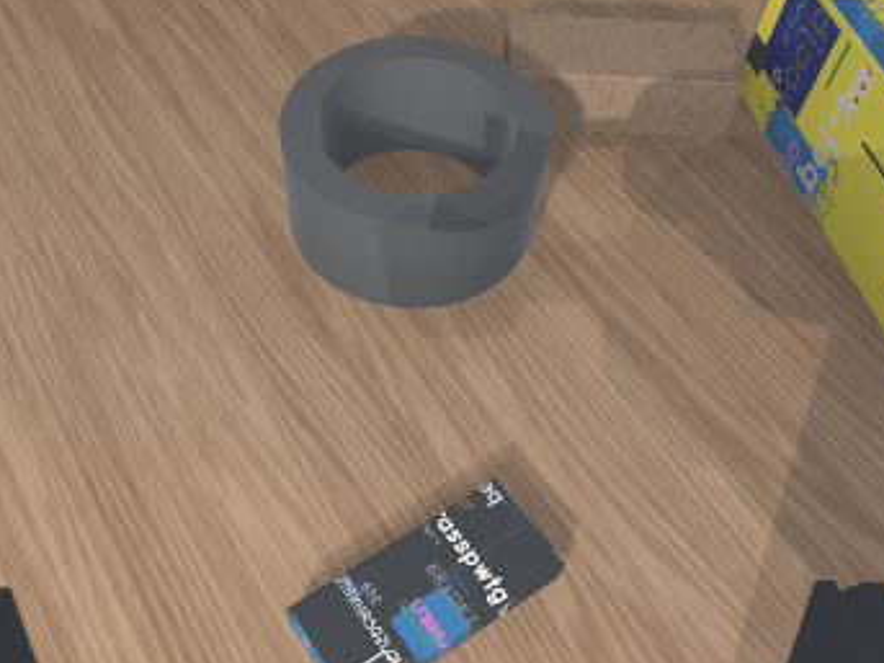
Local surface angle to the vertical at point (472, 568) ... 90 degrees
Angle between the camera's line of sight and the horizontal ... 53 degrees
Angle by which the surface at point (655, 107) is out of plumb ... 0 degrees
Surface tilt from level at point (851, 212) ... 90 degrees
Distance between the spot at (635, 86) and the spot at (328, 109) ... 13.5 cm
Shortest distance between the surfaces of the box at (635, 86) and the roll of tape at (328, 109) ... 1.6 cm
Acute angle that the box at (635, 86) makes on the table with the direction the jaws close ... 4 degrees
